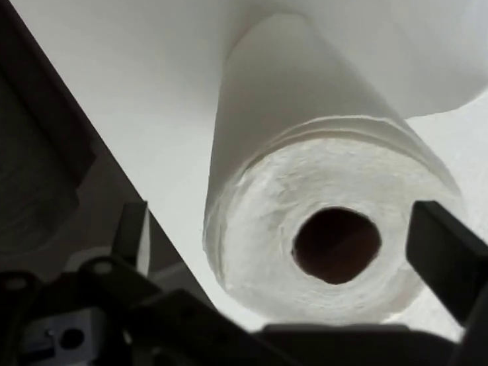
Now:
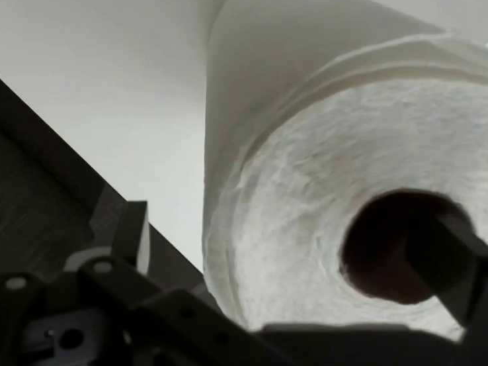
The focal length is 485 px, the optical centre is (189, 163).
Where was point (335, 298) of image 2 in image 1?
[285, 271]
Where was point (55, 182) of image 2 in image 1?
[53, 147]
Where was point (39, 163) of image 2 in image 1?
[41, 126]
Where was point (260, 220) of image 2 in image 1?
[247, 208]
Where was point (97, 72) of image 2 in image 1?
[128, 66]
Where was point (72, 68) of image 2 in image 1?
[107, 58]
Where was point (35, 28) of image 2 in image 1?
[84, 18]
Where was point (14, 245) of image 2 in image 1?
[5, 197]
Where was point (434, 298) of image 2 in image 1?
[348, 283]
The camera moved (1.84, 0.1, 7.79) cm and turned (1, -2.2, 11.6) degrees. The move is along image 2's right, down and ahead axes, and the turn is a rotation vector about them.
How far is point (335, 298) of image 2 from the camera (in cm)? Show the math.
In image 1: (285, 271)
Lens distortion: small
Without the rotation = (285, 271) rotated by (-1, 2.2, -11.6) degrees = (326, 257)
Disparity in y = 257 - 298 = -41 px
Pixels from centre = 257 - 163 = 94 px
Depth = (focal length * move down - pixels from centre * move ahead) / disparity = (485 * 0.1 - 94 * 7.79) / (-41) = (48.5 - 732.26) / (-41) = -683.76 / (-41) = 16.7 cm
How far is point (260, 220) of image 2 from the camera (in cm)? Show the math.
In image 1: (247, 208)
Lens distortion: small
Without the rotation = (247, 208) rotated by (-1, 2.2, -11.6) degrees = (275, 202)
Disparity in y = 202 - 220 = -18 px
Pixels from centre = 202 - 163 = 39 px
Depth = (focal length * move down - pixels from centre * move ahead) / disparity = (485 * 0.1 - 39 * 7.79) / (-18) = (48.5 - 303.81) / (-18) = -255.31 / (-18) = 14.2 cm
